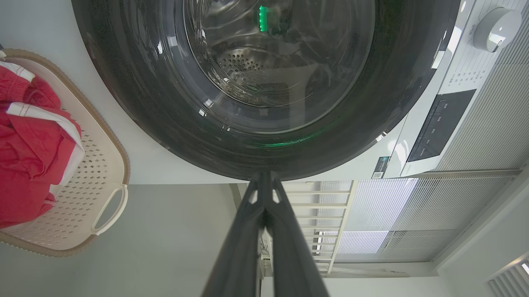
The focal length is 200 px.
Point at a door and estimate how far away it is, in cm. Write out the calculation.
Pixel: (136, 82)
Edges: (109, 90), (424, 90)
Apparent size = 424 - 109 = 315 px
Real size ≈ 47.0 cm
Depth = focal length * real size / apparent size = 200 * 47.0 / 315 = 29.8 cm
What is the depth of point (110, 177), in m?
0.42
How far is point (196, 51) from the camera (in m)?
0.34
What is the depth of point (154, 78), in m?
0.31
